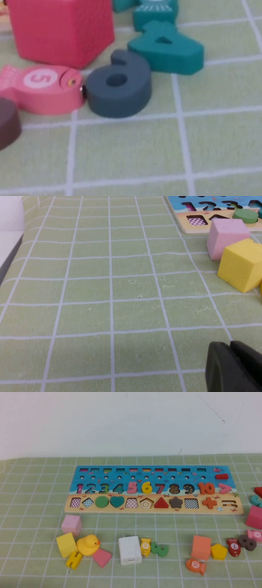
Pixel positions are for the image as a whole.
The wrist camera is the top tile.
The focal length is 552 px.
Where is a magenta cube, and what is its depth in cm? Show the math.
Location: (61, 17)
Edge pixels: (11, 24), (113, 16)
Apparent span = sqrt((113 - 11)^2 + (24 - 16)^2) = 102 px
Physical span ≈ 5.3 cm
Distance = focal length * physical span / apparent span = 552 * 5.3 / 102 = 28.7 cm
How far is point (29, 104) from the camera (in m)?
0.263
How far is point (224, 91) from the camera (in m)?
0.277
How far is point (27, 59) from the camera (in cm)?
29.9
